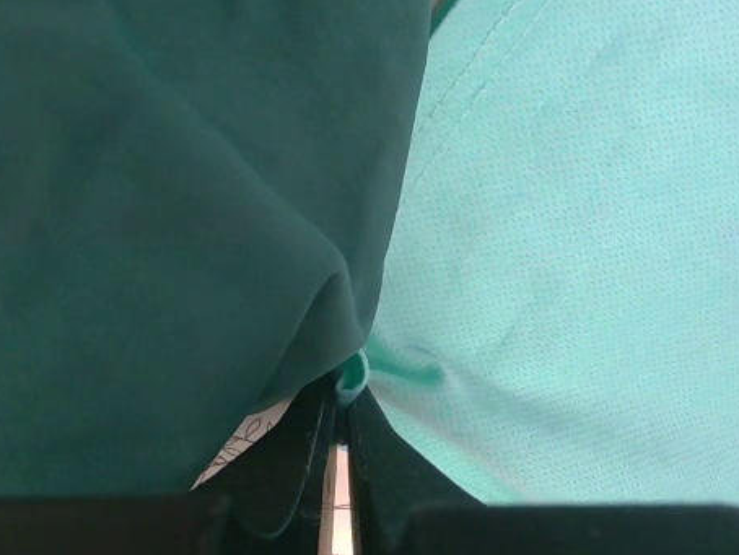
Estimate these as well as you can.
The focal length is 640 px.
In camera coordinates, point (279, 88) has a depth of 112 millimeters.
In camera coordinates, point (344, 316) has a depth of 118 millimeters.
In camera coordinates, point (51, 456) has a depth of 108 millimeters.
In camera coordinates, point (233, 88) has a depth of 110 millimeters.
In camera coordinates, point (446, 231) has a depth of 143 millimeters.
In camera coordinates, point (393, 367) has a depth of 152 millimeters.
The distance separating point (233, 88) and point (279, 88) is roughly 8 millimeters.
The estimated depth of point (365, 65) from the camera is 112 millimeters.
